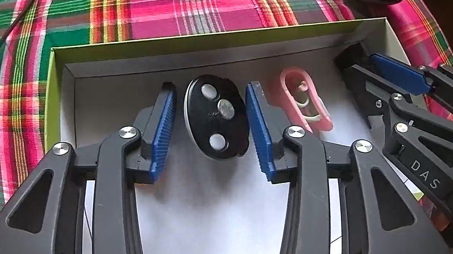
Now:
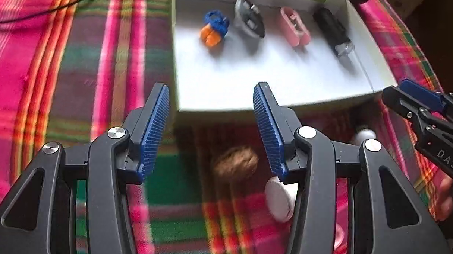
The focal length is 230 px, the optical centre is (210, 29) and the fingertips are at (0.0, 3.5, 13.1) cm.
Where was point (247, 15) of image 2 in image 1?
[211, 122]
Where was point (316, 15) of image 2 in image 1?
[340, 58]
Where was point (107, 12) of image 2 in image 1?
out of view
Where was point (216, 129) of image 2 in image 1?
out of view
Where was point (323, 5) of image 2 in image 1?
[350, 37]
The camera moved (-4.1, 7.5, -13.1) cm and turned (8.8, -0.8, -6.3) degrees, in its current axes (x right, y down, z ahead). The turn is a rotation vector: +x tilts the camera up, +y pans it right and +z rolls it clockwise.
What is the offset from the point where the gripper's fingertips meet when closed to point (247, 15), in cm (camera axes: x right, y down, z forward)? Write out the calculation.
Match in image 1: (211, 122)
Lens distortion: small
Without the rotation = (211, 122) rotated by (-8.8, 0.8, 6.3) degrees = (201, 166)
Shift in y = 166 − 15 = 151 px
Pixels from centre = 166 − 29 = 137 px
Depth = (focal length × move down − pixels from centre × move ahead) ÷ shift = (230 × 7.5 − 137 × (-13.1)) ÷ 151 = (1725 − (-1794.7)) ÷ 151 = 3519.7 ÷ 151 = 23.3 cm
Right of the camera = (x − centre x) × depth ÷ focal length = (247 − 210) × 23.3 ÷ 230 = 3.7 cm
Down from the camera = (y − centre y) × depth ÷ focal length = (15 − 29) × 23.3 ÷ 230 = -1.4 cm
Offset = (right, down, depth) − fingertips = (3.7, -1.4, 23.3) − (0.0, 3.5, 13.1) = (3.7, -4.9, 10.2) cm
If I closed now, would that point be between the fingertips? no
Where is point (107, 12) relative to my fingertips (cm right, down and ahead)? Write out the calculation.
Match in image 1: out of view, so can't triangulate
Depth ≈ 21.4 cm
Right of the camera ≈ -10.4 cm
Down from the camera ≈ -1.8 cm
Offset = (right, down, depth) − fingertips = (-10.4, -1.8, 21.4) − (0.0, 3.5, 13.1) = (-10.4, -5.3, 8.3) cm
If I closed now, would that point be between the fingertips? no
